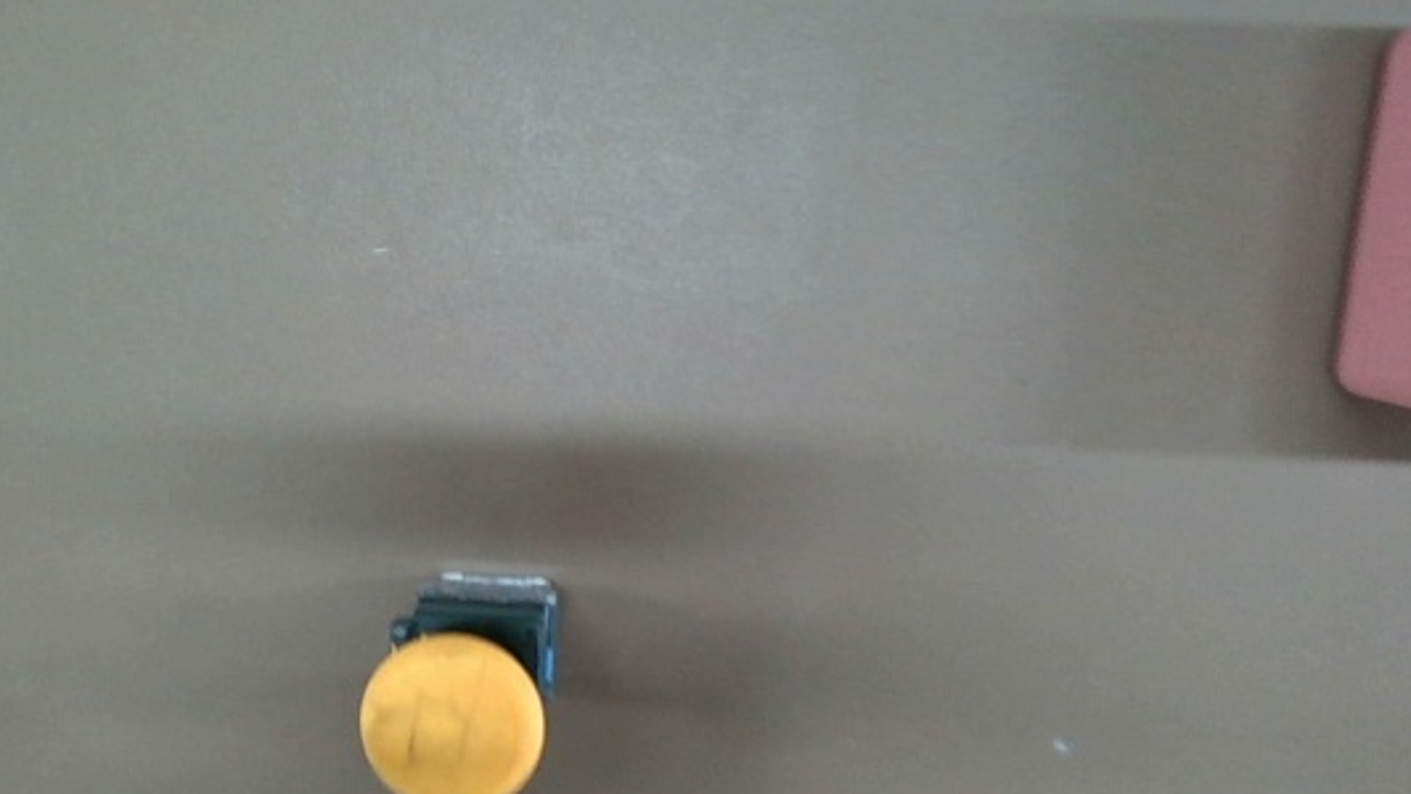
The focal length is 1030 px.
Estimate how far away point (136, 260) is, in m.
0.28
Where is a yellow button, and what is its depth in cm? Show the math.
Position in the image: (451, 710)
Endpoints: (361, 723), (544, 723)
Span in pixels = 544 - 361 = 183 px
True span ~ 3.9 cm
Distance from the camera = focal length * true span / span in pixels = 1030 * 3.9 / 183 = 22.0 cm
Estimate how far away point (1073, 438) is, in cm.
28.1
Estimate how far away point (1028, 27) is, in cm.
26.4
